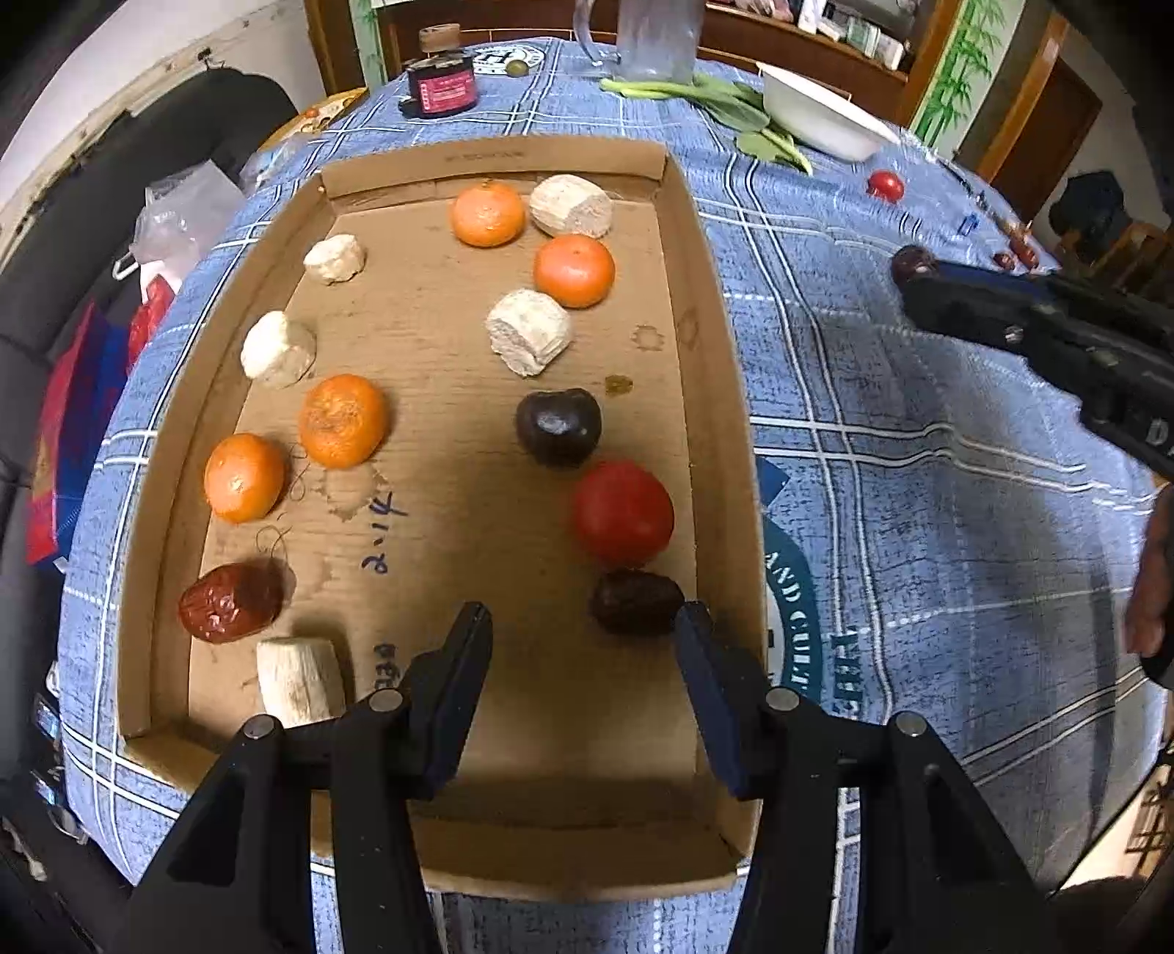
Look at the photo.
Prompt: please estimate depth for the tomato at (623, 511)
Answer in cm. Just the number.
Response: 12.3

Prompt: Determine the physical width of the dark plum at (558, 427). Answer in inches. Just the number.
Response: 1.1

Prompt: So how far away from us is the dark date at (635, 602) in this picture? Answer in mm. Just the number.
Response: 124

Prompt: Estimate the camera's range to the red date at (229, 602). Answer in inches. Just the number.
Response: 4.2

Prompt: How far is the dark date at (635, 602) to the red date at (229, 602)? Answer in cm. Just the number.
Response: 12.8

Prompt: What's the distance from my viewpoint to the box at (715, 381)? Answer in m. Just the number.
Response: 0.143

